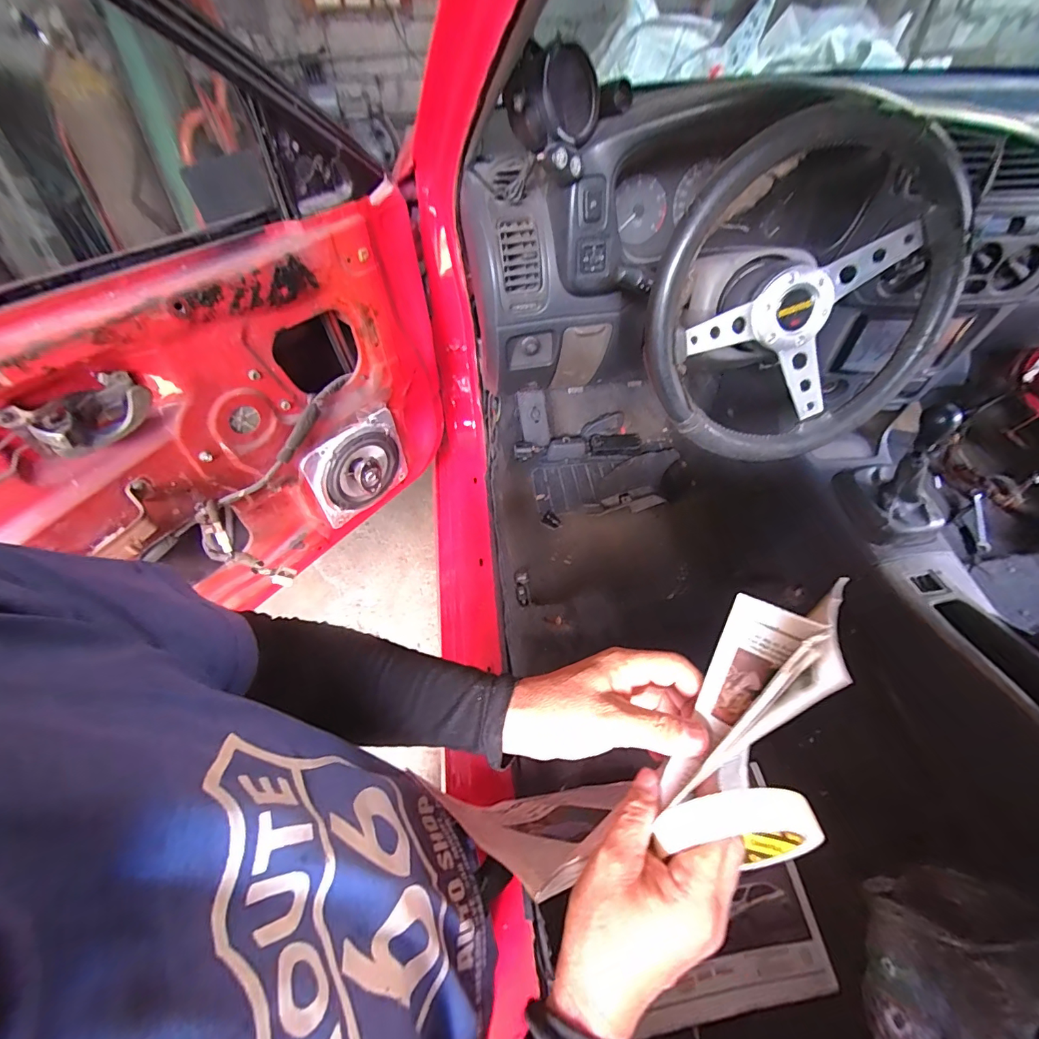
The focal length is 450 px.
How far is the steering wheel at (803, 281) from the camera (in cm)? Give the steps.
Edges: (810, 106), (807, 453)
True size ≈ 38.4 cm
Size in the image = √((810 − 807)² + (453 − 106)²) = 347 px
Distance from the camera = focal length × true size ÷ size in the image = 450 × 38.4 ÷ 347 = 49.8 cm
